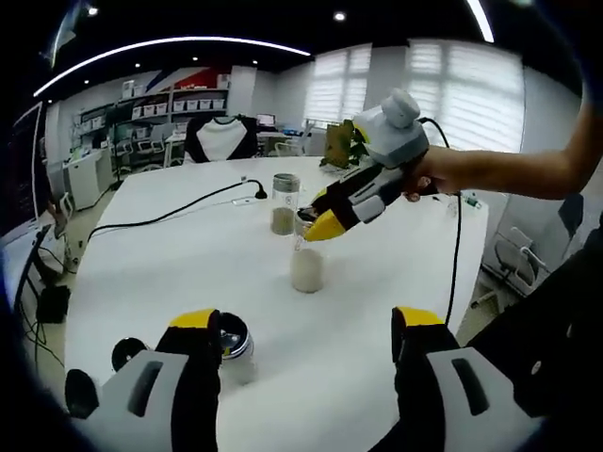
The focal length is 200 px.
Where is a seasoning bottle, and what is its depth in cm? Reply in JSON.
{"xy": [285, 184], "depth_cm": 37.5}
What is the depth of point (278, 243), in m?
0.40
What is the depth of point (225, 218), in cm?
45.3
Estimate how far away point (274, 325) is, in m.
0.23
